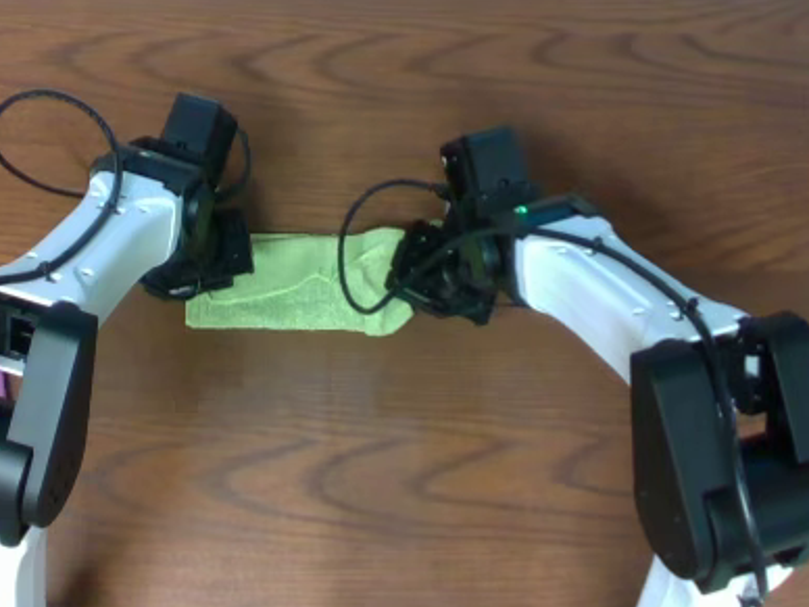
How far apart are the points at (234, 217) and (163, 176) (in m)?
0.192
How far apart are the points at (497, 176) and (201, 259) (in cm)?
25.6
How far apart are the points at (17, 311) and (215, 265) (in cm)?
34.0
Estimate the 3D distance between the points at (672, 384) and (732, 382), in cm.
6.3
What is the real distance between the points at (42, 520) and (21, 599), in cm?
11.6
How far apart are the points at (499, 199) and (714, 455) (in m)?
0.305
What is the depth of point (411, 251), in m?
0.835
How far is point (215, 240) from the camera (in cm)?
82.6
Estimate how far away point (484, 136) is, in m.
0.734
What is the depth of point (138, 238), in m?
0.621
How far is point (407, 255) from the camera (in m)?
0.833
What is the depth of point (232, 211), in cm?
86.7
